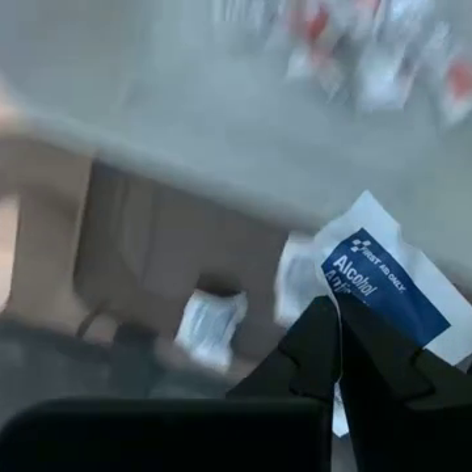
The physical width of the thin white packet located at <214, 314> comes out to 3cm.
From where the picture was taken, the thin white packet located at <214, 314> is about 24cm away.
